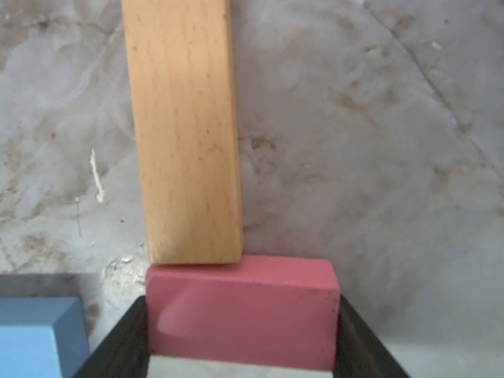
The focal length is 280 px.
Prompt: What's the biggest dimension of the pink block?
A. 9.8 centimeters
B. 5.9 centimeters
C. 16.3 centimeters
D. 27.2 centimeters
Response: B

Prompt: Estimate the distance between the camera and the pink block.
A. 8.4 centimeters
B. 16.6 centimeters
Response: A

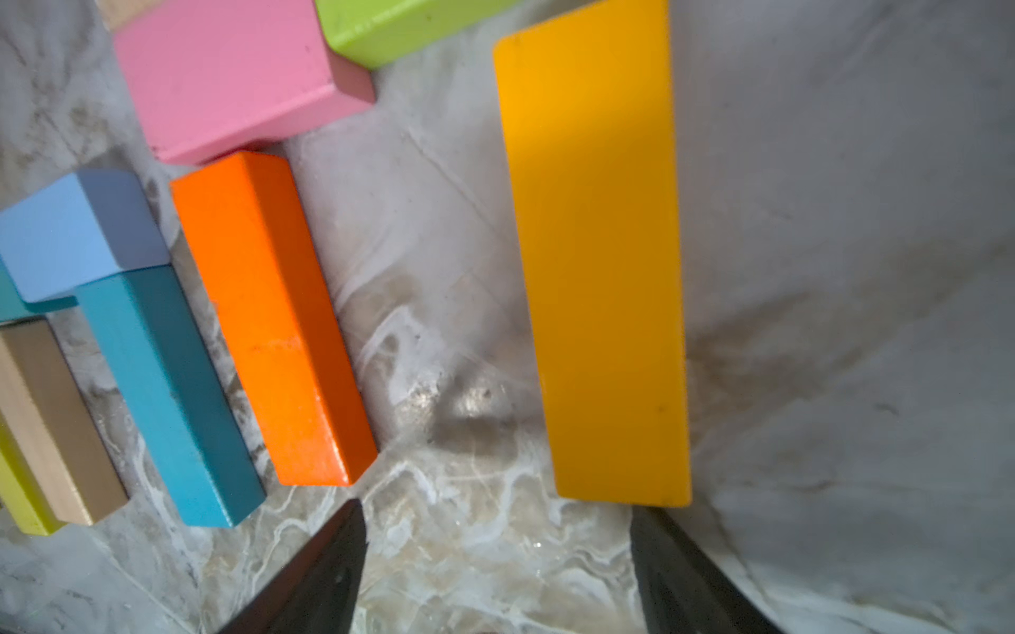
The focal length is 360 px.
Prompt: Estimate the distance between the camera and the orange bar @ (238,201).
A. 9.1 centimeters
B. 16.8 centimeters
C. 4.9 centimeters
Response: A

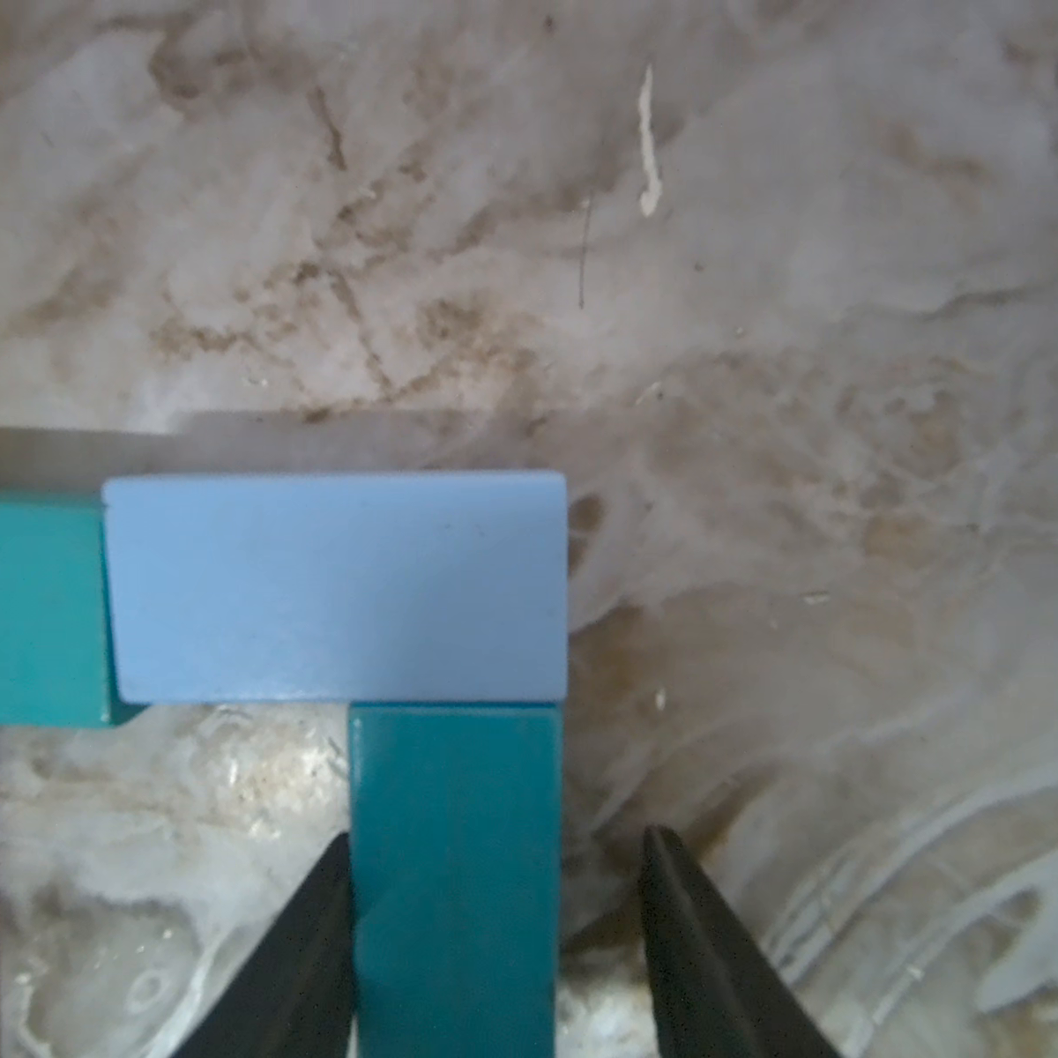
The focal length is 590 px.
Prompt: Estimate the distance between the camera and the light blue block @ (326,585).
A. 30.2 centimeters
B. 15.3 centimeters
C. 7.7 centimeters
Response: C

